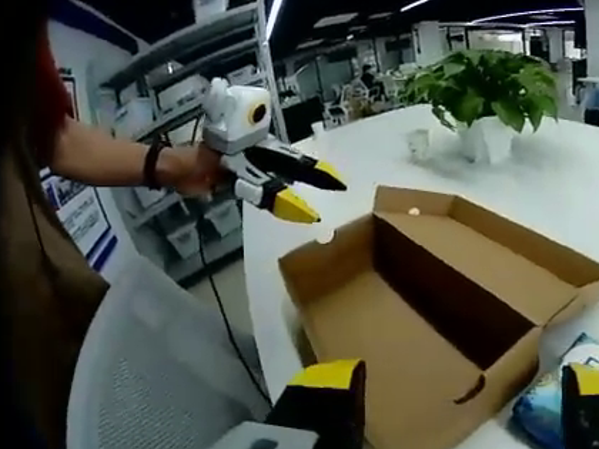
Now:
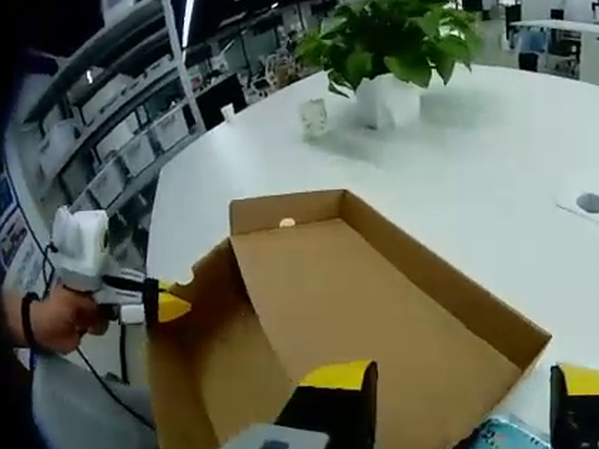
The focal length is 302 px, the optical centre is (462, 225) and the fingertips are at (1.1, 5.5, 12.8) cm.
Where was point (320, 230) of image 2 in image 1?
[437, 220]
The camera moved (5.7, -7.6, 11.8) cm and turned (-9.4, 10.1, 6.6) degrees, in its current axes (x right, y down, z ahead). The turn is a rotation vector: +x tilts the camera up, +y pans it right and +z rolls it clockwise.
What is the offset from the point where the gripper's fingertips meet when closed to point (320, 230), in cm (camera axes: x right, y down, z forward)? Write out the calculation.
Match in image 1: (437, 220)
Lens distortion: too large to triangulate
Depth ~ 32.3 cm
Right of the camera ~ -16.6 cm
Down from the camera ~ 0.5 cm
From the fingertips = (right, down, depth) - fingertips = (-16.6, 0.5, 32.3) - (1.1, 5.5, 12.8) = (-17.7, -5.0, 19.5) cm
Between the fingers? no
